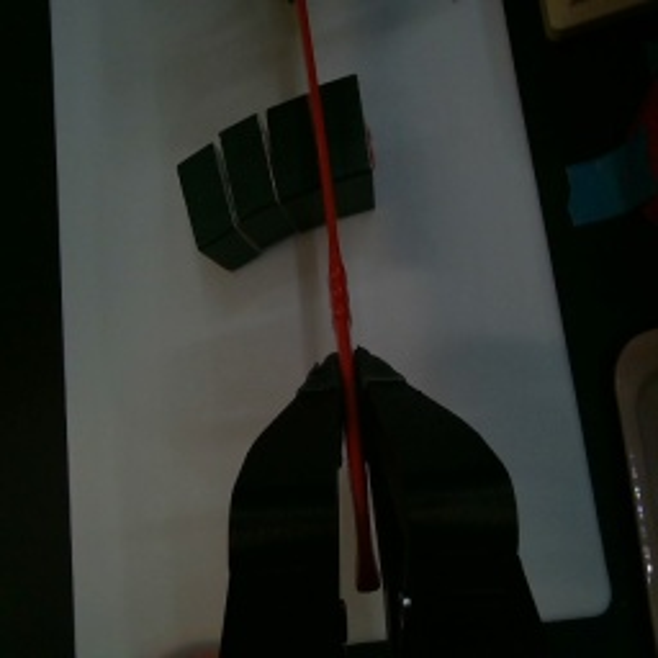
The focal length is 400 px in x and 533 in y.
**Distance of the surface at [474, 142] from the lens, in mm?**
Along the camera's viewing axis, the surface at [474, 142] is 207 millimeters out.

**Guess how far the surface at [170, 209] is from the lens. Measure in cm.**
The distance between the lens and the surface at [170, 209] is 23.5 centimeters.

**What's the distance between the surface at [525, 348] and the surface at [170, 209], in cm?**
The 3D distance between the surface at [525, 348] and the surface at [170, 209] comes to 20.1 centimeters.

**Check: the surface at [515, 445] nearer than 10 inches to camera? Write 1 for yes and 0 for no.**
1

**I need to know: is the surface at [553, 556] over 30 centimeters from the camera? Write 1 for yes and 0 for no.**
0

